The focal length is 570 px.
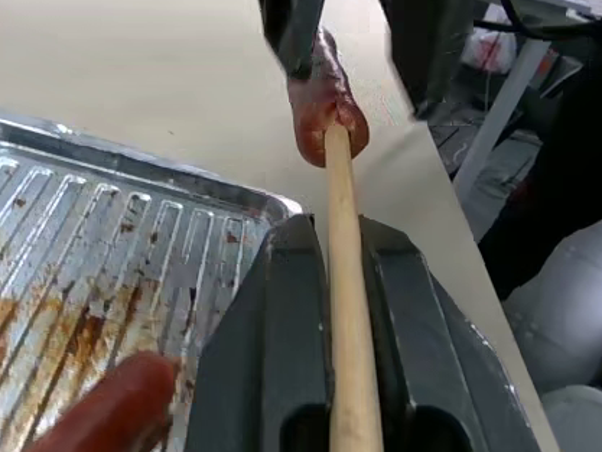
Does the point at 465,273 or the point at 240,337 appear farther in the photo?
the point at 465,273

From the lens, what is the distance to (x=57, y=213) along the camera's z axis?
20.5 centimetres

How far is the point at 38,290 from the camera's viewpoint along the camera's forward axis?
17.6cm

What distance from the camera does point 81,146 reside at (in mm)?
232

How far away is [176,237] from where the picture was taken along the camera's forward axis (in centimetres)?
21.3

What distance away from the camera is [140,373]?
0.14 m

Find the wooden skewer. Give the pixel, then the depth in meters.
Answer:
(350, 383), 0.062 meters

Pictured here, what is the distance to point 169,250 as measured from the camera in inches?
8.13

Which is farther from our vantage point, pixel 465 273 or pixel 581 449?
pixel 581 449

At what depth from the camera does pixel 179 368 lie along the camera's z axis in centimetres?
16.8

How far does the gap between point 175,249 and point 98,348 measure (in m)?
0.05

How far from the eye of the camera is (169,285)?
0.19 metres

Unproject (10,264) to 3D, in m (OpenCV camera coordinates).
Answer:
(-0.093, 0.012, 0.180)

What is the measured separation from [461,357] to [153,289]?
14.2 cm

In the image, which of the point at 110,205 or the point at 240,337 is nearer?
the point at 240,337

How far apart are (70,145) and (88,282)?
0.245 ft

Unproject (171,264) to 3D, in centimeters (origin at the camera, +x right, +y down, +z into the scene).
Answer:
(-4.6, 1.4, 20.1)
